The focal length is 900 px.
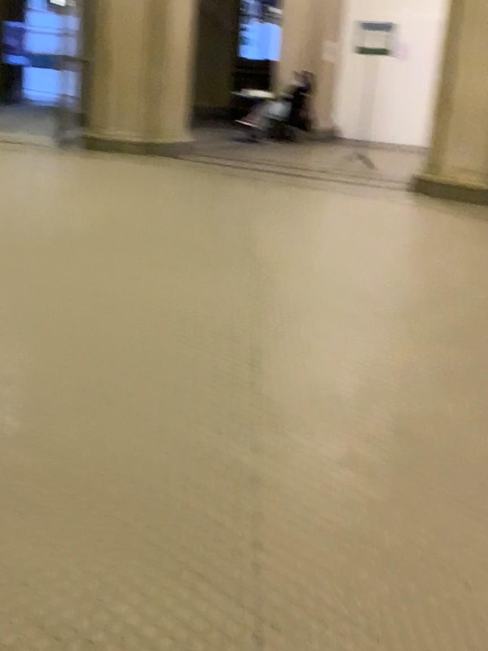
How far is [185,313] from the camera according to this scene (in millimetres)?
4686

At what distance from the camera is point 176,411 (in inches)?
137

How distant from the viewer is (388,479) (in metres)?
3.06

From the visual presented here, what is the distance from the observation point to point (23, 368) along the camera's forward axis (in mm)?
3762

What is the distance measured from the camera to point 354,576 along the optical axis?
2.48 metres

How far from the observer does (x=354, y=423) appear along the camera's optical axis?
11.4 feet

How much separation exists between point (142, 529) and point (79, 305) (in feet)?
7.39

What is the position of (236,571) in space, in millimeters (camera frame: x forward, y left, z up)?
(2448, 24, -652)

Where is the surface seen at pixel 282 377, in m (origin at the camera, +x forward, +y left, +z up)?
(3.91, -0.16, -0.22)

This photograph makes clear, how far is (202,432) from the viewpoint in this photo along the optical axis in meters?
3.30

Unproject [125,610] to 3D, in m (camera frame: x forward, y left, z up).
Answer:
(2.24, 0.29, -0.69)

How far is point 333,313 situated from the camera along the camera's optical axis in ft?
15.9

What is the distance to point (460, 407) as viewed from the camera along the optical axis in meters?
3.74
